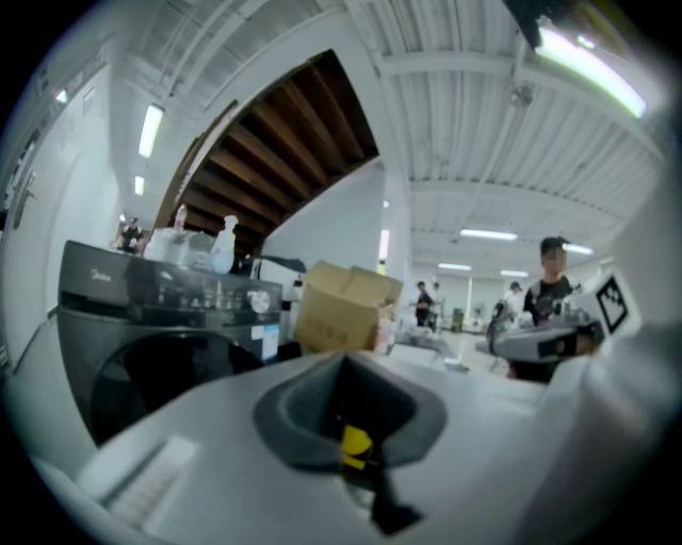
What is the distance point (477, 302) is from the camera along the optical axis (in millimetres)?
4797

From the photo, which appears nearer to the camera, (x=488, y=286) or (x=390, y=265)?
(x=390, y=265)

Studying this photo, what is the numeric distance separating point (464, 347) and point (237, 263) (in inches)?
198.34

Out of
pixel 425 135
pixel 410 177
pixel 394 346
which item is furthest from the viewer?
pixel 410 177

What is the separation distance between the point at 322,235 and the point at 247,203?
3.113 feet

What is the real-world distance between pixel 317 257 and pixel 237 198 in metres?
1.119

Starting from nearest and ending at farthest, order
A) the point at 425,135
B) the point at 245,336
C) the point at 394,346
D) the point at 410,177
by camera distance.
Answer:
the point at 245,336 < the point at 394,346 < the point at 425,135 < the point at 410,177

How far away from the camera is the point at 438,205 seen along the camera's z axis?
2.597m

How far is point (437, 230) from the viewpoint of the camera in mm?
3570

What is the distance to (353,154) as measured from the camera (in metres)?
1.603

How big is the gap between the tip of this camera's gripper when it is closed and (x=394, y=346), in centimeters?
100.3

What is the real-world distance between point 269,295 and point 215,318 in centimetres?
17.2

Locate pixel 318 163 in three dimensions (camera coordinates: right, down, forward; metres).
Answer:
(-0.277, -1.252, 1.596)

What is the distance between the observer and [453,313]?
5190mm

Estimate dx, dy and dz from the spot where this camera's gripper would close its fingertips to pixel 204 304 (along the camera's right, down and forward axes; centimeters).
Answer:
(-32.3, 1.8, 18.5)

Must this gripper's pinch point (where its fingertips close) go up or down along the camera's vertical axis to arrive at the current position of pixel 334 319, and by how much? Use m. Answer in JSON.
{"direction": "down", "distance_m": 0.223}

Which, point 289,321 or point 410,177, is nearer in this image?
point 289,321

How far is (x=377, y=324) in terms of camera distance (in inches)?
33.01

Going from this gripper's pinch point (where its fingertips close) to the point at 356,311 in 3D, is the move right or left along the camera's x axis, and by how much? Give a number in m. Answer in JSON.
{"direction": "right", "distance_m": 0.070}

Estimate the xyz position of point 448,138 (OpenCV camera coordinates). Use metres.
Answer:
(1.165, -1.492, 1.262)

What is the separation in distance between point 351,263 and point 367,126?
1496 mm

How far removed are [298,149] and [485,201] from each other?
2985 mm

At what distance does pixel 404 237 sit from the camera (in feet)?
7.659

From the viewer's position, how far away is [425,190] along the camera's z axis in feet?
6.596

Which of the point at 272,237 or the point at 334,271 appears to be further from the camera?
the point at 272,237

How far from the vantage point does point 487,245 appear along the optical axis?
3.546m

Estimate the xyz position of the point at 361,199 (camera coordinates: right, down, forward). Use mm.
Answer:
(225, -867, 1766)
